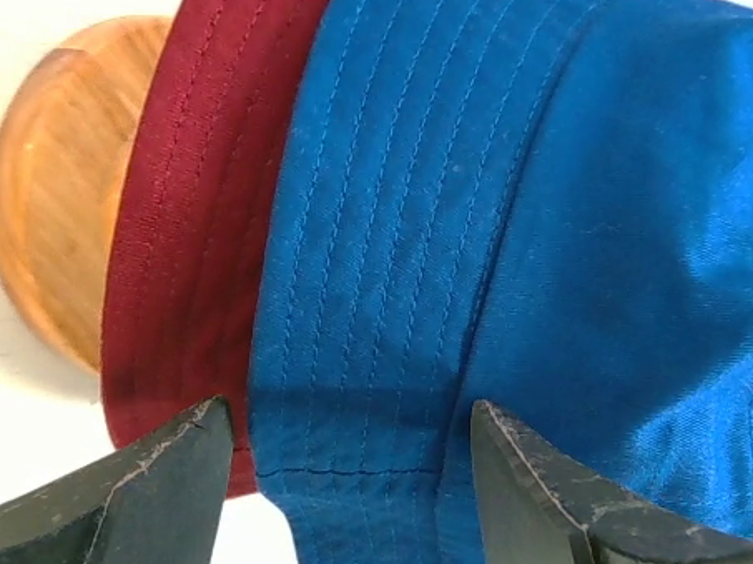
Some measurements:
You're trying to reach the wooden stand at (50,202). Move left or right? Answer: Left, I think.
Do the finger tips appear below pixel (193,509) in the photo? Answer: No.
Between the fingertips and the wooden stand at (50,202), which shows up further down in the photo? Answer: The fingertips are further down in the photo.
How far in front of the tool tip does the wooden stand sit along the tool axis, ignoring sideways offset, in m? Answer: Looks like 0.098 m.
